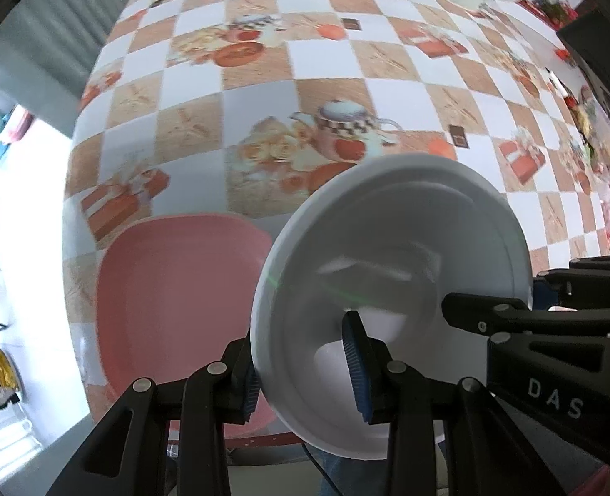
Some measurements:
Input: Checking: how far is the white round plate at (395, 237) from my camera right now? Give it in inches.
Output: 4.7 inches
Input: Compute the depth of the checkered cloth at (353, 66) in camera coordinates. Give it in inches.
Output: 8.4 inches
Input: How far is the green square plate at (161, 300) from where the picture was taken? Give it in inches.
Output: not in this picture
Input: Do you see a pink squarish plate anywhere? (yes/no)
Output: yes
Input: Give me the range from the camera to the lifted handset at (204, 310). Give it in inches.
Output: lifted handset not found
